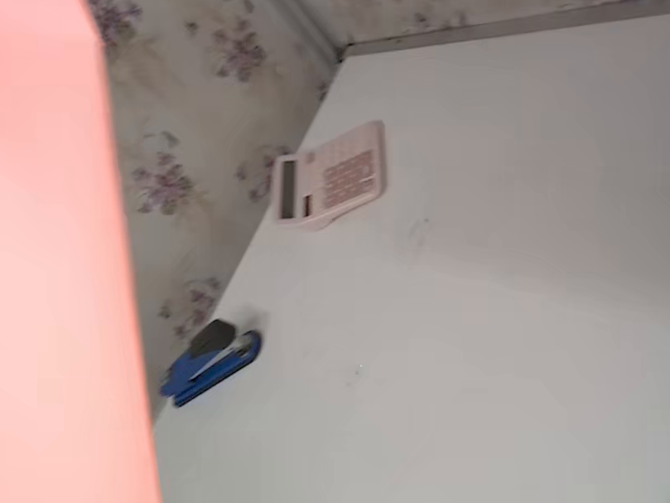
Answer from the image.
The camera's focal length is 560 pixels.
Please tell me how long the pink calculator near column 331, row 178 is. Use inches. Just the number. 5.9
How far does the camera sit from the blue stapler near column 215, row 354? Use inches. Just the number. 26.3
